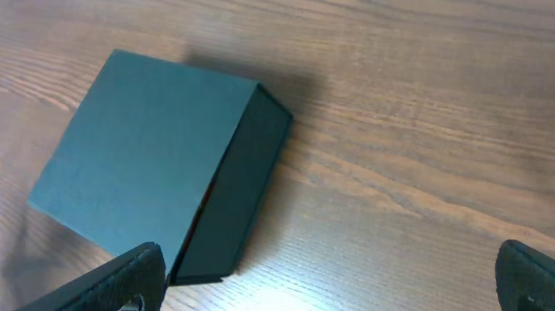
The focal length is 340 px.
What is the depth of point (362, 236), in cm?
31.6
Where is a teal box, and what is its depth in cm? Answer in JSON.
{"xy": [158, 169], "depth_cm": 30.0}
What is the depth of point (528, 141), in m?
0.297
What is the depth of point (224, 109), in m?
0.299
